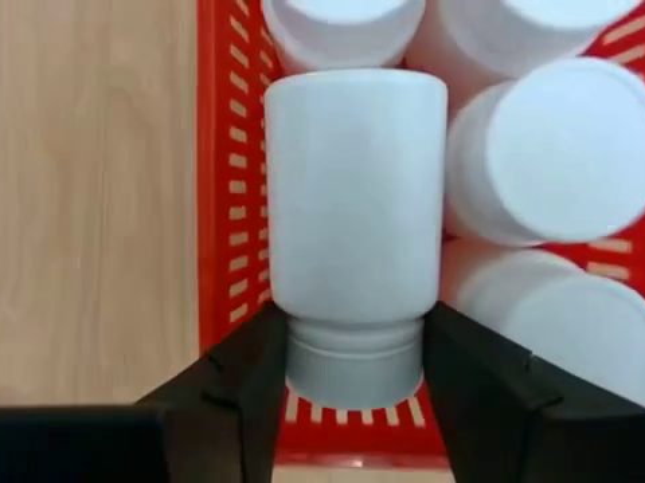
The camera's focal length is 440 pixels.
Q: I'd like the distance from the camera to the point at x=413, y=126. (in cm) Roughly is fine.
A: ~9 centimeters.
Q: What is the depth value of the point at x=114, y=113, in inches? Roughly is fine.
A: ~6 inches.
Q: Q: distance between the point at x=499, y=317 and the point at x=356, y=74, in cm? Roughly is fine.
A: ~6 centimeters.
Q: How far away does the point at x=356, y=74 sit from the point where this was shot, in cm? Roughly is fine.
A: ~8 centimeters.
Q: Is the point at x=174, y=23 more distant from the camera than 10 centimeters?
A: Yes.
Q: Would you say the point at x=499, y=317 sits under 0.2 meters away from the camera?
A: Yes.
